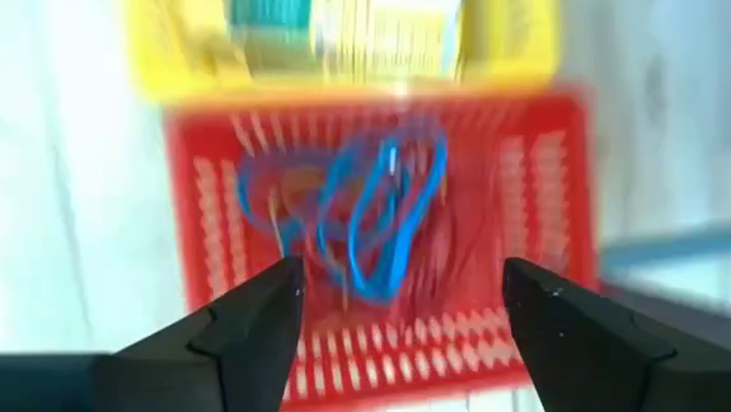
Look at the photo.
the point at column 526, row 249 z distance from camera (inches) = 7.6
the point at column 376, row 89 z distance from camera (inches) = 5.6
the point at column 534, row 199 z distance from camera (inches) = 7.3
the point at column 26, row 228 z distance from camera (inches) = 7.1
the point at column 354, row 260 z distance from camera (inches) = 7.4
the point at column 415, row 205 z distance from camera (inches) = 7.7
